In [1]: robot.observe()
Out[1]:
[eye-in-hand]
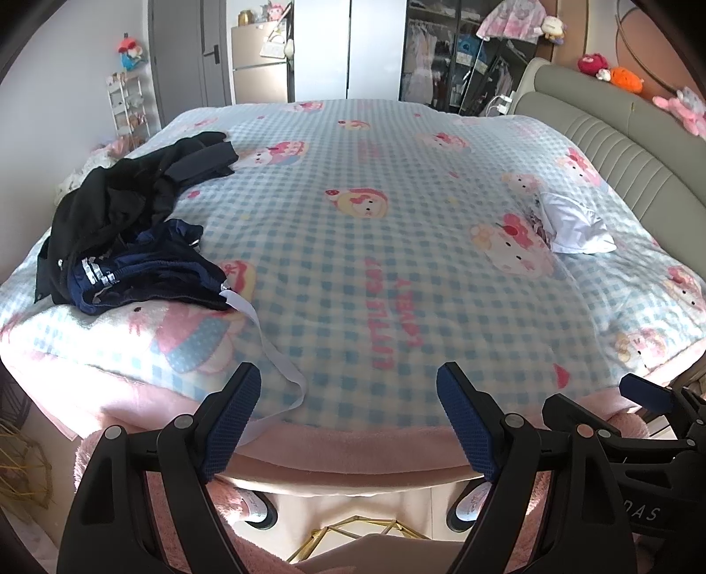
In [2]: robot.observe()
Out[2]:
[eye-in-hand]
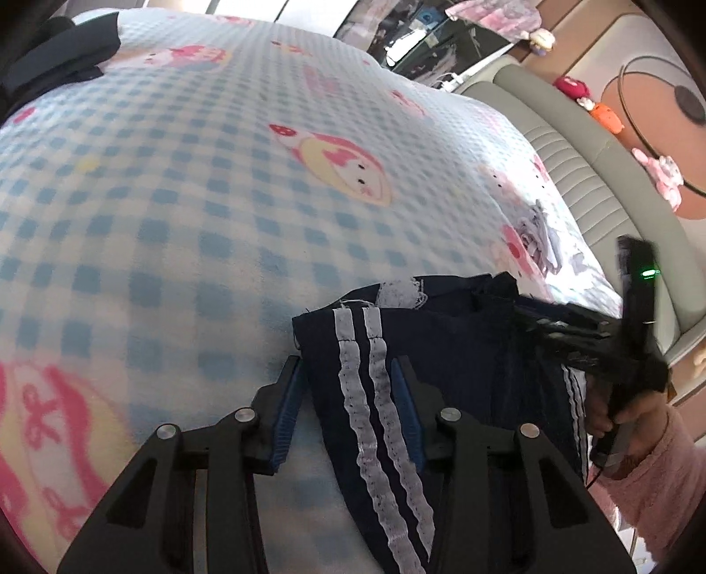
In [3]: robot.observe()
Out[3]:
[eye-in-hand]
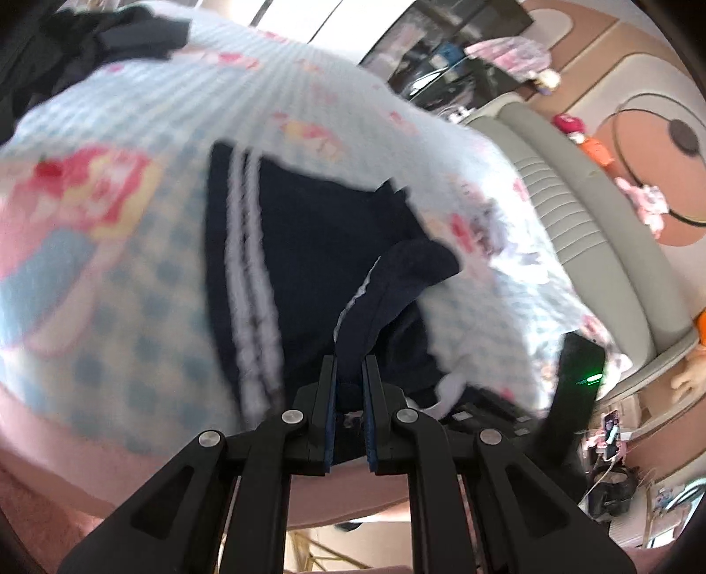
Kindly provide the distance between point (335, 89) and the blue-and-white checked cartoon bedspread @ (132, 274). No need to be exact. roughly 74 cm
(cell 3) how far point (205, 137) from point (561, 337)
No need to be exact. 66 cm or so.
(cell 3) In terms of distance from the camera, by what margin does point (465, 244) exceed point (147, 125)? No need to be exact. It's 29 cm deeper.
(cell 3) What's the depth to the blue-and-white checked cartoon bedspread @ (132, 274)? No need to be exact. Approximately 12 cm.
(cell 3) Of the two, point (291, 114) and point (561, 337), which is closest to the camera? Point (291, 114) is nearer the lens.
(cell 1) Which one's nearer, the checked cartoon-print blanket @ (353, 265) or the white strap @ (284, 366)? The white strap, I think.
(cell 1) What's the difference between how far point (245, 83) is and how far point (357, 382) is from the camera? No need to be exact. Depth difference is 133 cm.
